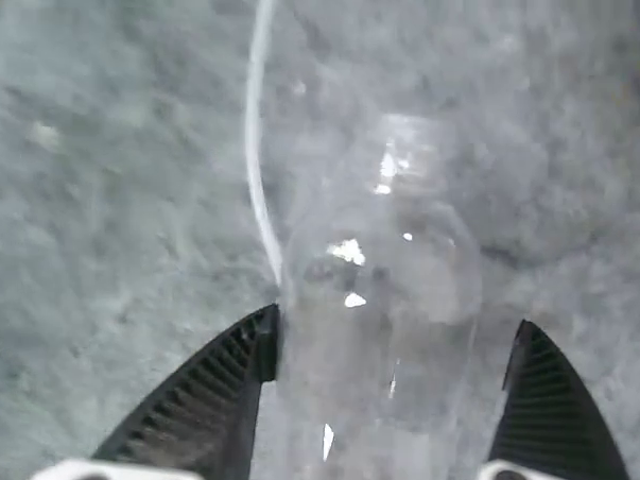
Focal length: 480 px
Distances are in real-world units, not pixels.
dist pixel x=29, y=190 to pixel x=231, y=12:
7.1 cm.
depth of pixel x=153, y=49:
12.0 cm.
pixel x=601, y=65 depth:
11.0 cm.
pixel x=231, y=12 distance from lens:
11.6 cm.
